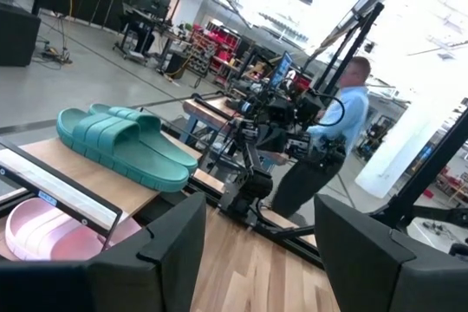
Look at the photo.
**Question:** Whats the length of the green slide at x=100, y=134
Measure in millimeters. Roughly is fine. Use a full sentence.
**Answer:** The estimate for the length of the green slide at x=100, y=134 is 250 mm.

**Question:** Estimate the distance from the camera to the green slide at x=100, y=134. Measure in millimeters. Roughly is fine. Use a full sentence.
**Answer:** In camera coordinates, the green slide at x=100, y=134 has a depth of 465 mm.

